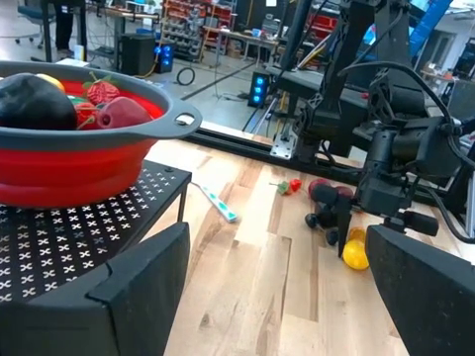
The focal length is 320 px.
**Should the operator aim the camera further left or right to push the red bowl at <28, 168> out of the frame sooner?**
right

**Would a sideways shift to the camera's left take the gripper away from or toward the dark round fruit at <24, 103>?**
toward

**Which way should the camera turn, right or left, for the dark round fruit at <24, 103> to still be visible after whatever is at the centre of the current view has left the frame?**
left

